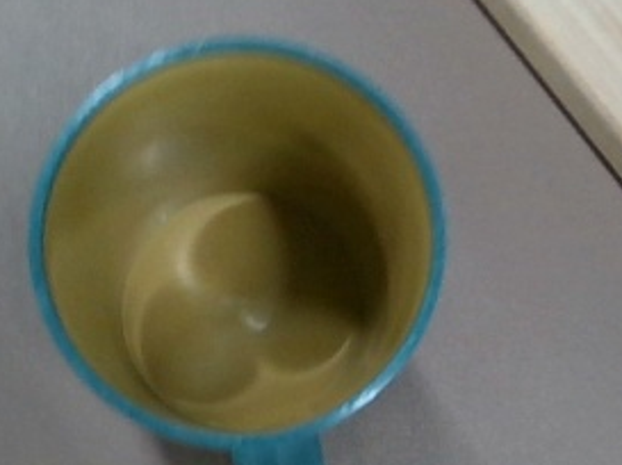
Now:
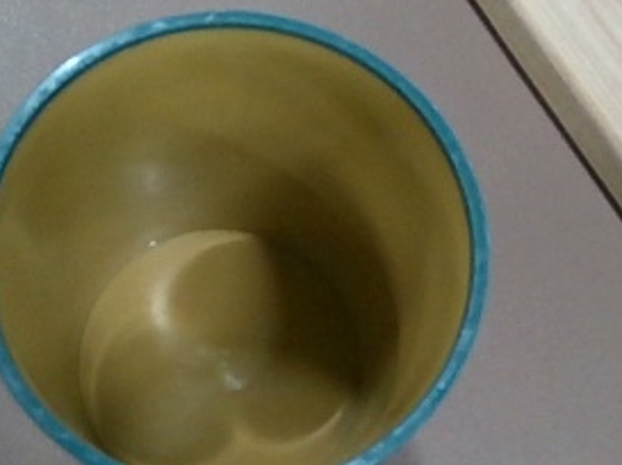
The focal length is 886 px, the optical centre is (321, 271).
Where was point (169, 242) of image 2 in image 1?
[186, 208]
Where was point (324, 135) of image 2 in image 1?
[306, 120]
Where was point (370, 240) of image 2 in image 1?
[356, 198]
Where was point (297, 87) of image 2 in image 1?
[278, 87]
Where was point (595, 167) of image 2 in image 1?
[560, 98]
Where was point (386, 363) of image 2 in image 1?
[380, 301]
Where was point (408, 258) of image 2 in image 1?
[388, 217]
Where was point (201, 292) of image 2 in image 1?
[218, 250]
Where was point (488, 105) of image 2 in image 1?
[459, 50]
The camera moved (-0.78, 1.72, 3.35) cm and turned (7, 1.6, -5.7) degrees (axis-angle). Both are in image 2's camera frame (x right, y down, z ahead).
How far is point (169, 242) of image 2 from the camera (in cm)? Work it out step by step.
Match in image 1: (186, 208)
Lens distortion: small
Without the rotation = (186, 208) rotated by (-7, -1.6, 5.7) degrees = (162, 302)
Parallax in y = 302 - 242 = 60 px
Pixels from centre = 302 - 271 = 31 px
Depth = (focal length * move down - pixels from centre * move ahead) / parallax = (886 * 1.72 - 31 * 3.35) / 60 = (1523.92 - 103.85) / 60 = 1420.07 / 60 = 23.7 cm
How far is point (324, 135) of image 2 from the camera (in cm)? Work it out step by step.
Match in image 1: (306, 120)
Lens distortion: small
Without the rotation = (306, 120) rotated by (-7, -1.6, 5.7) degrees = (291, 227)
Parallax in y = 227 - 135 = 92 px
Pixels from centre = 227 - 271 = -44 px
Depth = (focal length * move down - pixels from centre * move ahead) / parallax = (886 * 1.72 - (-44) * 3.35) / 92 = (1523.92 - (-147.4)) / 92 = 1671.32 / 92 = 18.2 cm
